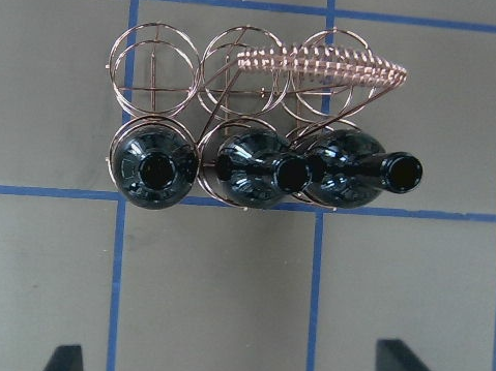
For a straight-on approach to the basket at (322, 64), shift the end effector 2 inches right and 4 inches up.
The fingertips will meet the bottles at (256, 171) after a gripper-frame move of 2 inches right, 2 inches up and 9 inches forward.
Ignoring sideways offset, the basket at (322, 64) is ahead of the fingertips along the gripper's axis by 4 inches.
